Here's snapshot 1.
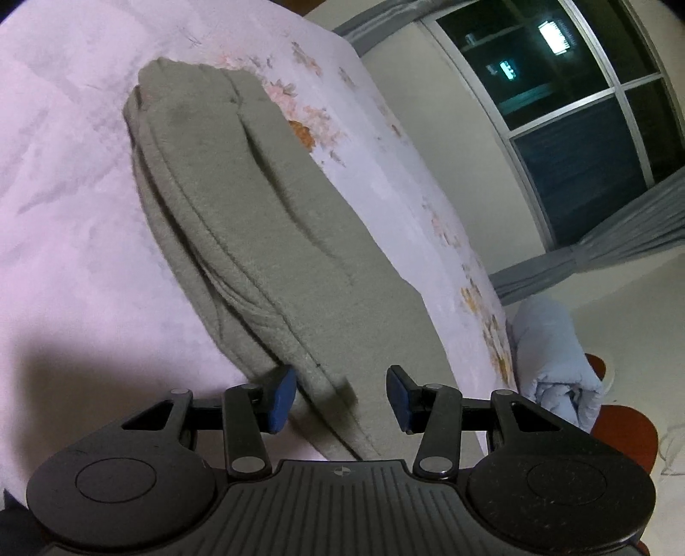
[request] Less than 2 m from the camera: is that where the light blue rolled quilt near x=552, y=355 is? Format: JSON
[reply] {"value": true}
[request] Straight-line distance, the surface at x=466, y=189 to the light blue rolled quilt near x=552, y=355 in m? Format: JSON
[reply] {"value_m": 1.097}
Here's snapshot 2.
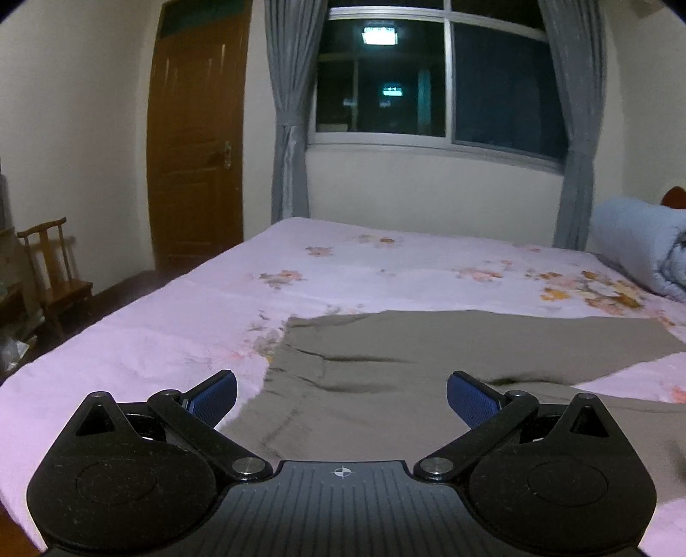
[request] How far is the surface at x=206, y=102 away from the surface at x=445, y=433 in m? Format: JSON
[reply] {"value_m": 2.218}
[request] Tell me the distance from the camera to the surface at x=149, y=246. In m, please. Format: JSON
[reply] {"value_m": 2.112}
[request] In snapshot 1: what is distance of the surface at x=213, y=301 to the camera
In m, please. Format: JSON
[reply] {"value_m": 0.163}
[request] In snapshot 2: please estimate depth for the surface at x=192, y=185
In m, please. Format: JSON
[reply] {"value_m": 1.898}
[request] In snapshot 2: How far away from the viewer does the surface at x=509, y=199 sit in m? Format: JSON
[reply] {"value_m": 1.674}
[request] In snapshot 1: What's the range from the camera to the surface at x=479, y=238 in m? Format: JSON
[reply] {"value_m": 1.829}
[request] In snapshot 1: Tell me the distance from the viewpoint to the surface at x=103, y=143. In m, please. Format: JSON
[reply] {"value_m": 0.134}
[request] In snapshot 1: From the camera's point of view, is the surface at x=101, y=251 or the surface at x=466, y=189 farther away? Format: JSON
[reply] {"value": "surface at x=466, y=189"}
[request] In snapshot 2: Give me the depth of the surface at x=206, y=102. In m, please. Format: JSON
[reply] {"value_m": 1.673}
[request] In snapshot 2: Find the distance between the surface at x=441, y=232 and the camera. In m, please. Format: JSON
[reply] {"value_m": 1.797}
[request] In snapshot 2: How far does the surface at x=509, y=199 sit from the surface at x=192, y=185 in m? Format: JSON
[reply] {"value_m": 2.037}
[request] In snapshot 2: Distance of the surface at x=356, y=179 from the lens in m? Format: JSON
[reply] {"value_m": 1.786}
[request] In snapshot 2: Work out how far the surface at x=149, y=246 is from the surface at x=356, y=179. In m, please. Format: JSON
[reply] {"value_m": 1.626}
